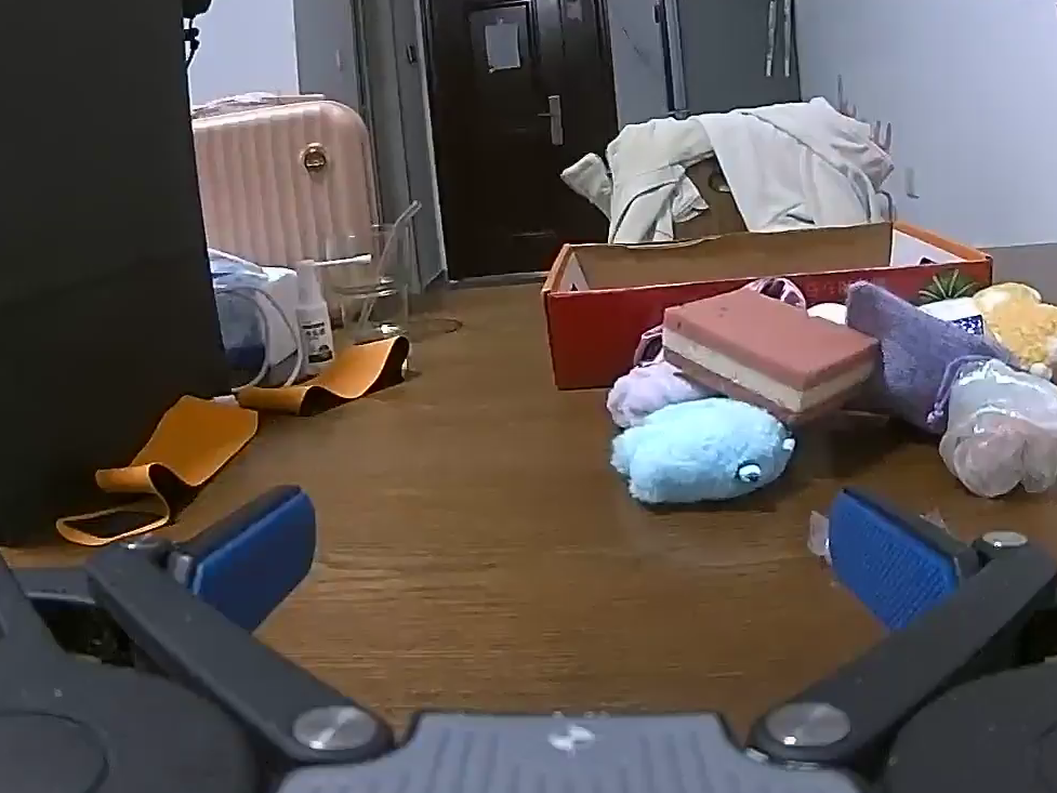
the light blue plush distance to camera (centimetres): 37
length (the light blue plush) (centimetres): 9
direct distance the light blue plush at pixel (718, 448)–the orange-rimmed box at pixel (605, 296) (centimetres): 20
